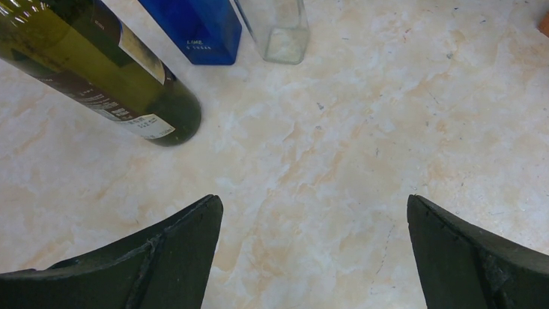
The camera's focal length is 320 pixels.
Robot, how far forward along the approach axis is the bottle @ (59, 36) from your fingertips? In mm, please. Roughly 116 millimeters.
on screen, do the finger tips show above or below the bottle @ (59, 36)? Below.
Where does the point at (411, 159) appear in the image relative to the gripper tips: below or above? Above.
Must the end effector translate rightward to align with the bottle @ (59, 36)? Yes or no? No.
